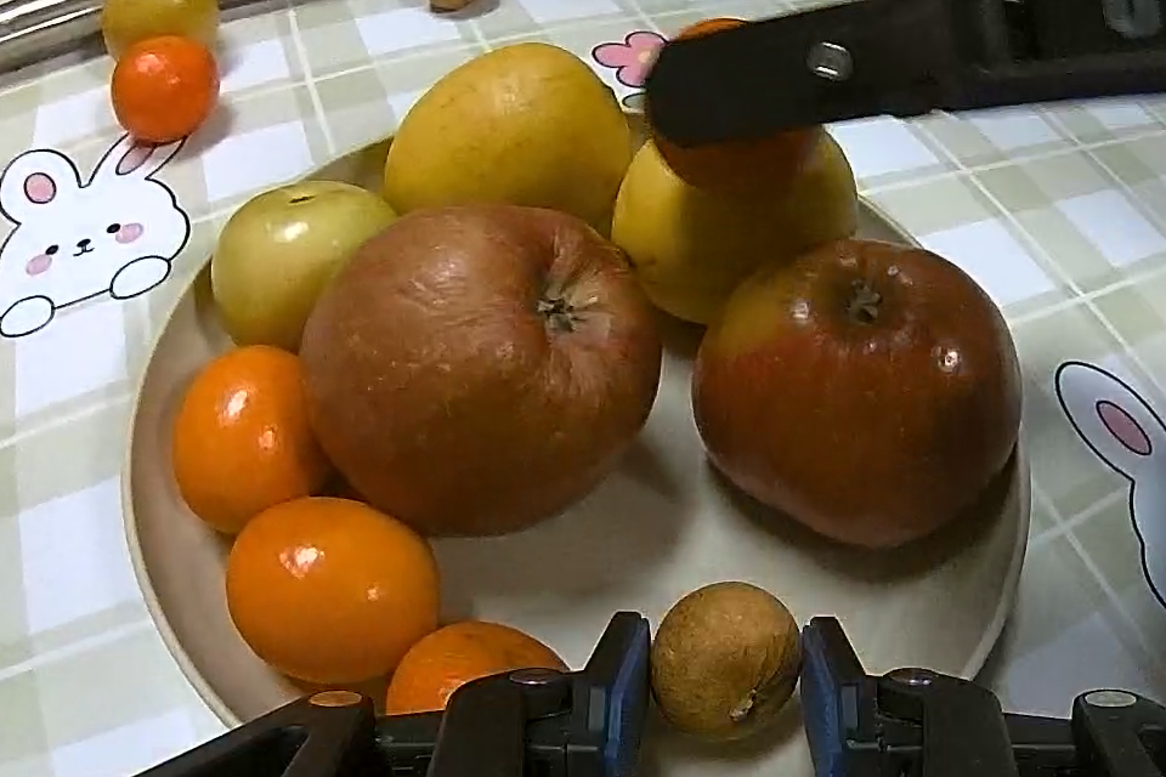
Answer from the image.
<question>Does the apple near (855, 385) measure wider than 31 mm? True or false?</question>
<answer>true</answer>
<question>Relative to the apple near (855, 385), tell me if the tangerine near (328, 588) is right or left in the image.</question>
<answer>left</answer>
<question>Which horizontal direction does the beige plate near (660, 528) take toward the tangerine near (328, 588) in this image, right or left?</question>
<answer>left</answer>
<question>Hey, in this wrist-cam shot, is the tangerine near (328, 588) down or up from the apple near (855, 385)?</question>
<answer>down</answer>
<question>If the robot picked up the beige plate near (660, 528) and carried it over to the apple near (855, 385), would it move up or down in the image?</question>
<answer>up</answer>
